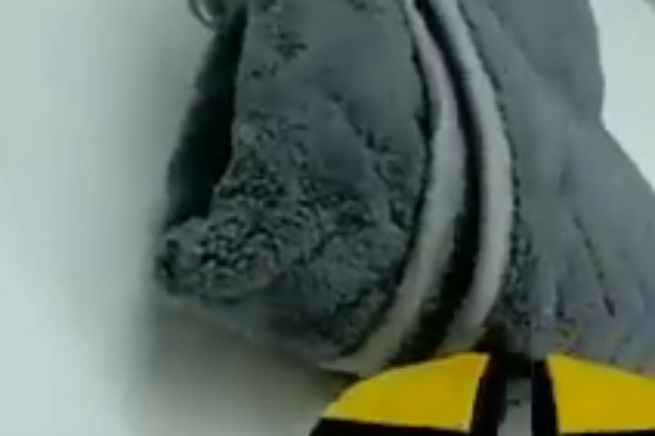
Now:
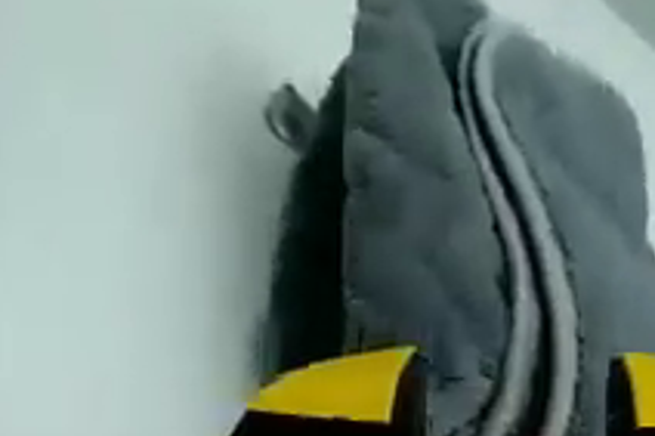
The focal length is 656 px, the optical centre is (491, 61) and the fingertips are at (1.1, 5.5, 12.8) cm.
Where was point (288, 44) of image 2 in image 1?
out of view
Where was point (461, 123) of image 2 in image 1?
out of view
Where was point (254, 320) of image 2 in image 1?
[157, 199]
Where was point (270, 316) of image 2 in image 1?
[174, 196]
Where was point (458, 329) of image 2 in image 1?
[369, 168]
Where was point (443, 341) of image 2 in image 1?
[351, 181]
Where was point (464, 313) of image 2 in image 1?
[376, 150]
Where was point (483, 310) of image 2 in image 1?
[398, 147]
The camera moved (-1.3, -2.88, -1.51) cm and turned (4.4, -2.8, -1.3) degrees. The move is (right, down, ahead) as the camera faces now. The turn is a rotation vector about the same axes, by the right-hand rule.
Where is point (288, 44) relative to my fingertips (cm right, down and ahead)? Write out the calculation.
In image 1: out of view, so can't triangulate
Estimated depth ≈ 31.1 cm
Right of the camera ≈ -9.9 cm
Down from the camera ≈ -0.8 cm
From the fingertips = (right, down, depth) - fingertips = (-9.9, -0.8, 31.1) - (1.1, 5.5, 12.8) = (-11.0, -6.3, 18.3) cm
Between the fingers? no
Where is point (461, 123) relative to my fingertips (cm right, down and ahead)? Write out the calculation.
In image 1: out of view, so can't triangulate
Estimated depth ≈ 17.0 cm
Right of the camera = (x - centre x) · depth / focal length = (461 - 491) · 17.0 / 656 = -0.8 cm
Down from the camera = (y - centre y) · depth / focal length = (123 - 61) · 17.0 / 656 = 1.6 cm
From the fingertips = (right, down, depth) - fingertips = (-0.8, 1.6, 17.0) - (1.1, 5.5, 12.8) = (-1.9, -3.9, 4.2) cm
Between the fingers? no
